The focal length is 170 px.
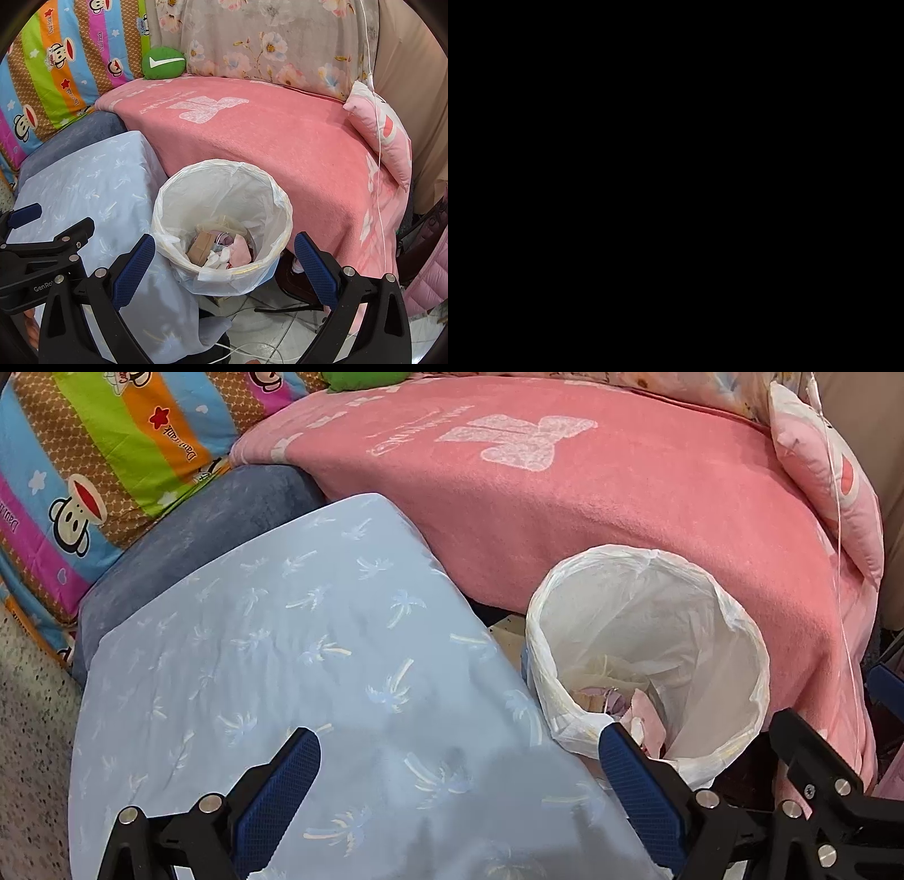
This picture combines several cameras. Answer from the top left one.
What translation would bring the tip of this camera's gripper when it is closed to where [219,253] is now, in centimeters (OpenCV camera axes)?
(-1.3, 10.8, 24.0)

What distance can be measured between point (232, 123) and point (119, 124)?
0.677m

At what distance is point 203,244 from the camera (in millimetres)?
418

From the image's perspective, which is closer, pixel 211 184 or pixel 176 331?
pixel 176 331

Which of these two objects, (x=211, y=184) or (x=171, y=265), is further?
(x=211, y=184)

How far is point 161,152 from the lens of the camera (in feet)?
1.899

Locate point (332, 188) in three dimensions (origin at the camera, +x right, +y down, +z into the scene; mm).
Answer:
(214, 0, 300)

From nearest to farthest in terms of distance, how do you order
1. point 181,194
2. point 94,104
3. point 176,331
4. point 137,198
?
1. point 176,331
2. point 137,198
3. point 181,194
4. point 94,104

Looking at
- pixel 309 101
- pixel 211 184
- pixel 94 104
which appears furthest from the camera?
pixel 94 104

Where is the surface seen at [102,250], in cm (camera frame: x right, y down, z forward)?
(-21.8, 11.0, 23.7)

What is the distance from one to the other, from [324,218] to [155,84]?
112.4cm

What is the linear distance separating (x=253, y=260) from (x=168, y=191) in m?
0.270

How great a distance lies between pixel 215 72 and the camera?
1.013 m

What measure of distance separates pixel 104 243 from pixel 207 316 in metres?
0.263

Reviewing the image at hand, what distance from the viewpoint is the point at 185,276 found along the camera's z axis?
0.246 metres

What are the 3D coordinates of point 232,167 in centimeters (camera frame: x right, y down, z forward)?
(1.4, -4.6, 37.6)

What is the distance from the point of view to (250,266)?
0.725 feet

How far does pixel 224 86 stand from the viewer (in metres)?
0.768

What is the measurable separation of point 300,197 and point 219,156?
21.6 cm

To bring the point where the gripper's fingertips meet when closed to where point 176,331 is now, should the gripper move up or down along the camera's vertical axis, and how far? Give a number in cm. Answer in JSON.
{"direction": "down", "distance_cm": 15.1}

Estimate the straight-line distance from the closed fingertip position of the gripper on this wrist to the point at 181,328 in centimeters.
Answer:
16.4

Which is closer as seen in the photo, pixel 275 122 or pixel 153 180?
pixel 153 180

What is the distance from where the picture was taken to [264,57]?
73.6cm

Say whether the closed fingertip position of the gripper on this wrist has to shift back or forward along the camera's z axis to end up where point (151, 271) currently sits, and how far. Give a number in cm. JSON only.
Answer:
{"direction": "forward", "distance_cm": 9.4}

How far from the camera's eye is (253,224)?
1.448ft

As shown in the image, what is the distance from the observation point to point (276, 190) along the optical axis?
1.073 ft

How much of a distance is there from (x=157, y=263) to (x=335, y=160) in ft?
1.408
